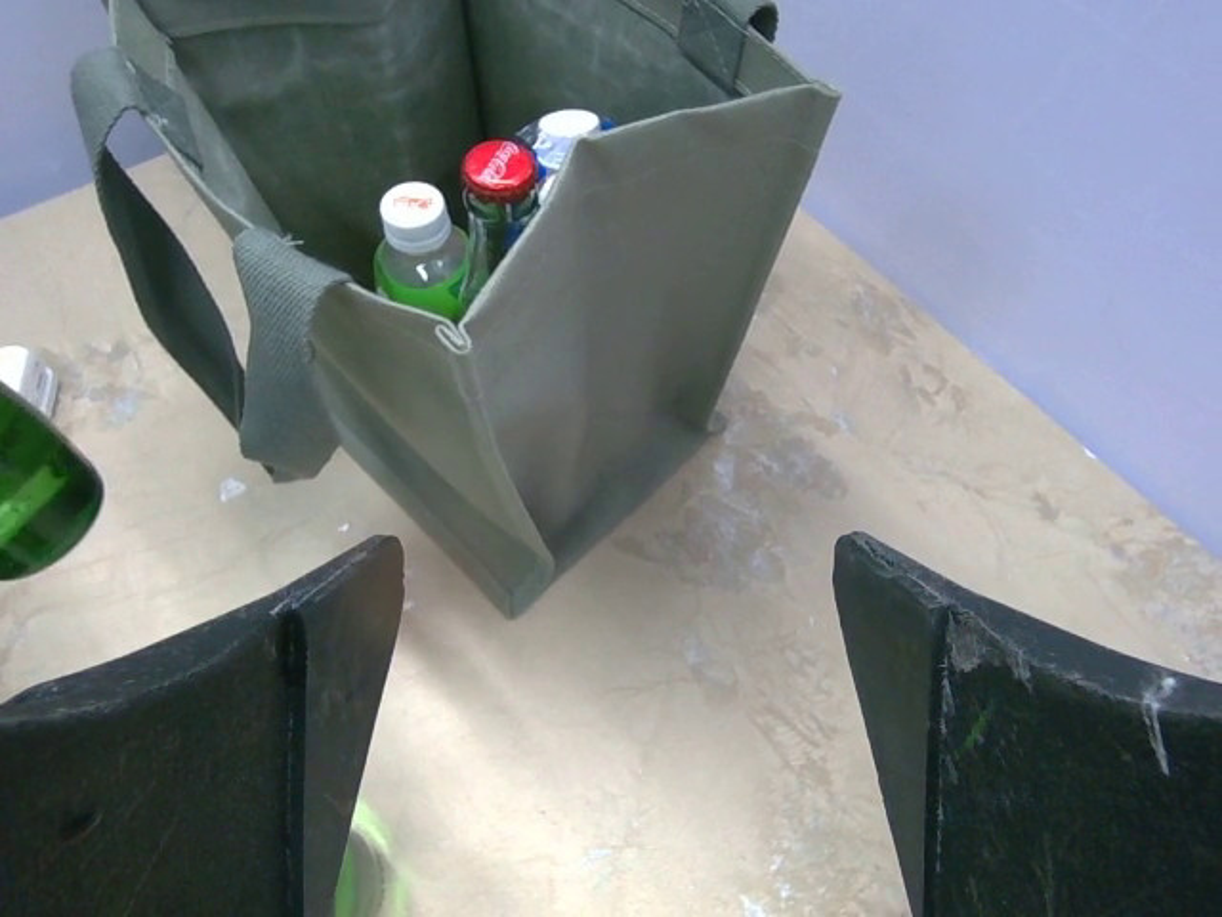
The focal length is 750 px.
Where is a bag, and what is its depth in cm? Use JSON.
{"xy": [520, 425], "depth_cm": 32.1}
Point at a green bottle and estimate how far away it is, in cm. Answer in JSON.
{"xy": [48, 482], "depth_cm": 28.8}
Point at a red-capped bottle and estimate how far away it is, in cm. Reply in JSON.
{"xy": [499, 167], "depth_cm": 27.0}
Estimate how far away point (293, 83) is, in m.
0.36
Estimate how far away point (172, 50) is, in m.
0.32
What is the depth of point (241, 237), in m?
0.24
